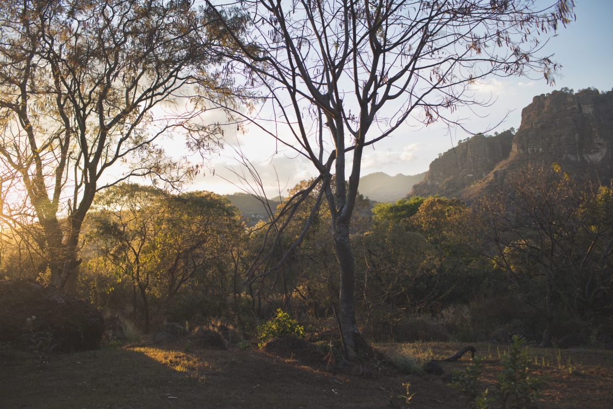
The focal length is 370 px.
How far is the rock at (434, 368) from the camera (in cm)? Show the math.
Endpoints: (423, 367), (443, 371)
True size: about 33.1 cm
Size in pixels = sqrt((443 - 423)^2 + (371 - 367)^2) = 20 px
Depth = focal length * true size / size in pixels = 370 * 33.1 / 20 = 612.4 cm
